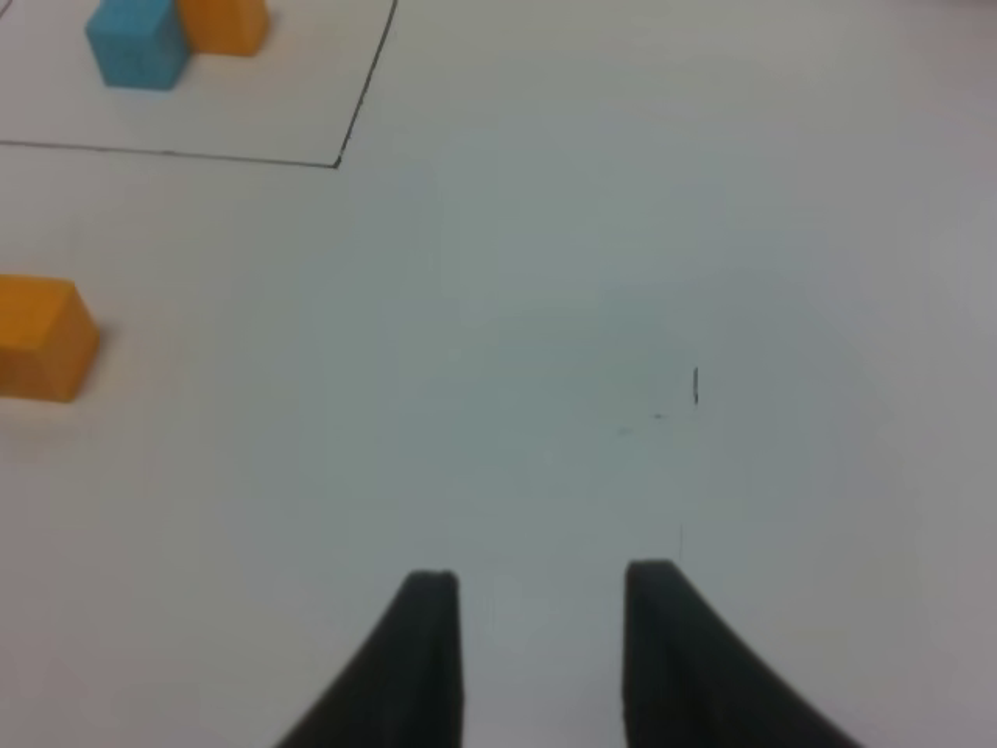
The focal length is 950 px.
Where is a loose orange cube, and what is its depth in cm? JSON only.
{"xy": [45, 335], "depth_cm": 41.2}
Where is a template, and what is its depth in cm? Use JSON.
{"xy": [265, 117], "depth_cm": 55.8}
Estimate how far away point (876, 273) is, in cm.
48.9
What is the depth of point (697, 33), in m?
0.619
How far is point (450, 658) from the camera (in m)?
0.102
